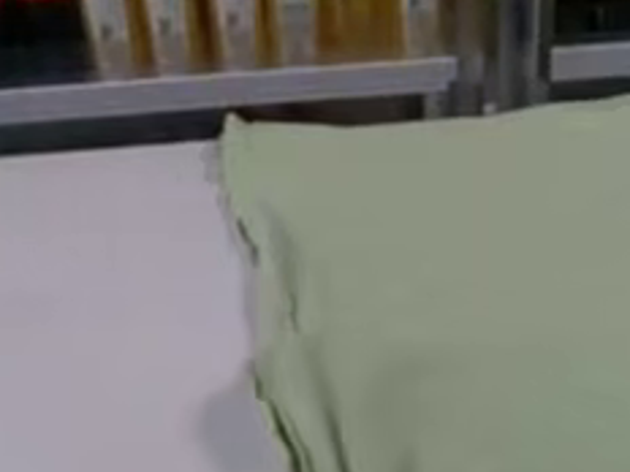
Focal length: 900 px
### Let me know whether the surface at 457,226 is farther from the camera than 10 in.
yep

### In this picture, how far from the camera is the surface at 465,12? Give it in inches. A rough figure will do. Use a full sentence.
In camera coordinates, the surface at 465,12 has a depth of 42 in.

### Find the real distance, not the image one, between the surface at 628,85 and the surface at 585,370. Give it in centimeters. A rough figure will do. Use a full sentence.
The surface at 628,85 and the surface at 585,370 are 114 cm apart.

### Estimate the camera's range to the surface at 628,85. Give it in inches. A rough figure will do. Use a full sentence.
Looking through the camera, the surface at 628,85 is about 53 in away.

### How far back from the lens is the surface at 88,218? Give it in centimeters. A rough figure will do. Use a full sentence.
The surface at 88,218 is at a depth of 48 cm.

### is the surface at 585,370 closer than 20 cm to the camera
nope

